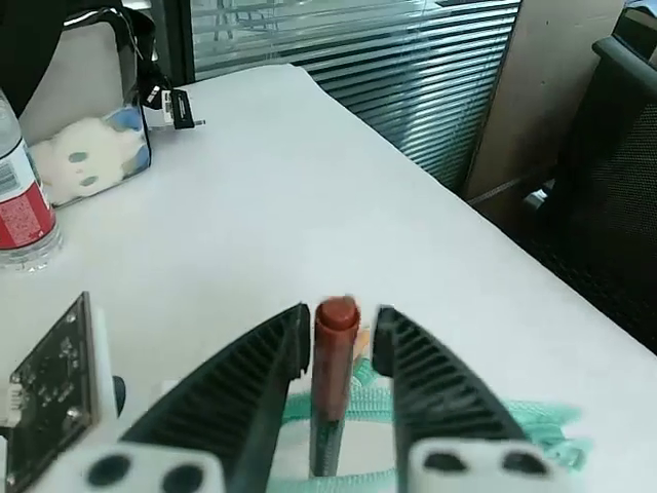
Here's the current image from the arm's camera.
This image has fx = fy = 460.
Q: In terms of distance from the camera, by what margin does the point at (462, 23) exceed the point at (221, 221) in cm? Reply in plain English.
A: 51.4cm more distance.
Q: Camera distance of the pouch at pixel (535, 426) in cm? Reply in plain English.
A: I'd estimate 39.4cm.
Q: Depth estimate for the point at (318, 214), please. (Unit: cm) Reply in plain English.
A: Maybe 52.8cm.
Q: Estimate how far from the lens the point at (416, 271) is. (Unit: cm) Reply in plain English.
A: Close to 49.1cm.
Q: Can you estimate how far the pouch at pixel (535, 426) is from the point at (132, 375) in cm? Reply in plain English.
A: I get 33.5cm.
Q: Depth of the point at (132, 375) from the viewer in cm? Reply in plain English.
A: 36.8cm from the camera.
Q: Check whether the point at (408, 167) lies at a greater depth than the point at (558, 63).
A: No.
